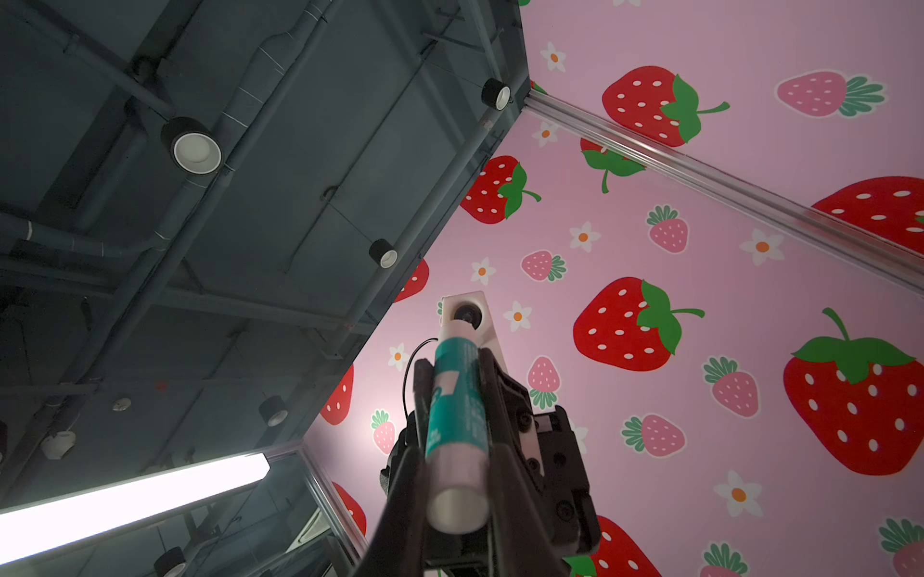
the glue stick distance from fingertips: 0.6 inches
in-plane offset from the tool axis to the label at 457,407: left by 0.0 inches and up by 0.5 inches
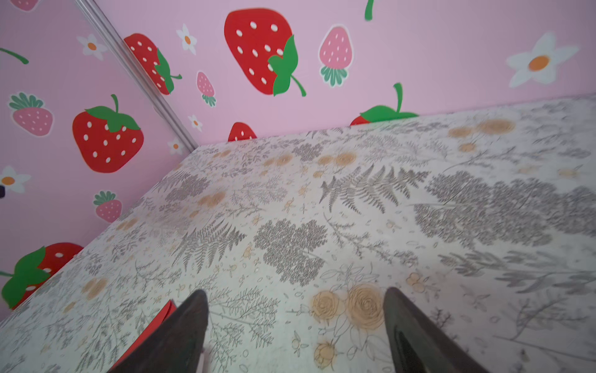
the floral cloth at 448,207 distance from fingertips: 9.3 inches
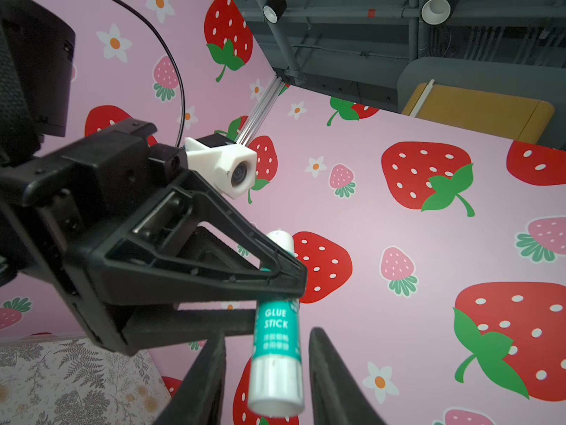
the glue stick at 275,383 distance from fingertips: 0.5 inches
